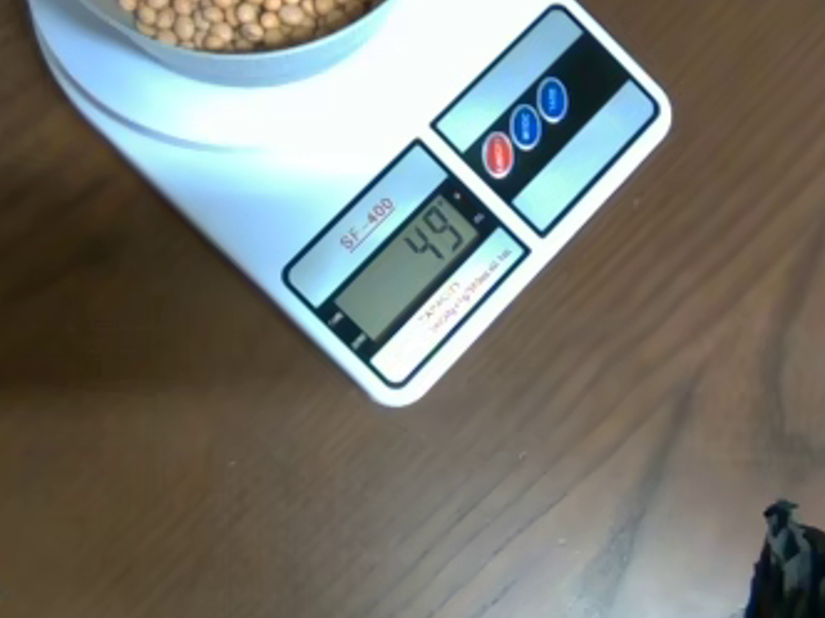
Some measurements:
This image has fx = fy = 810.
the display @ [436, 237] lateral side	right
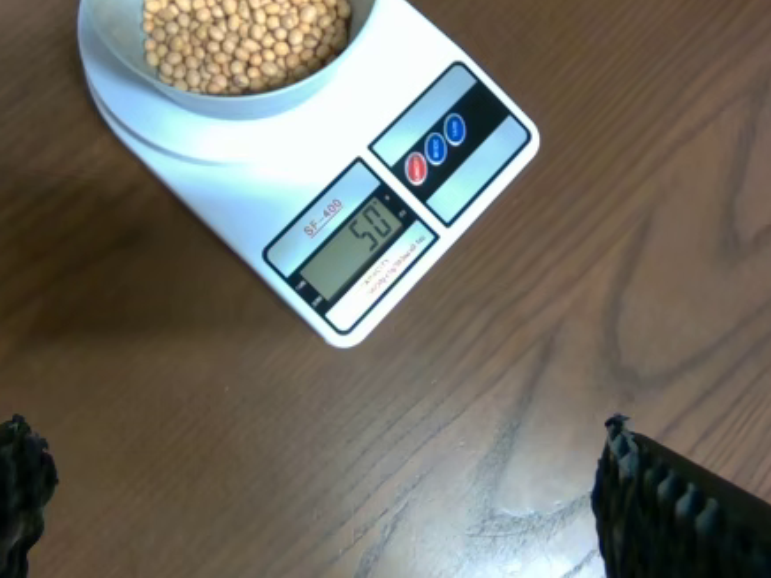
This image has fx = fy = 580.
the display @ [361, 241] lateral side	right
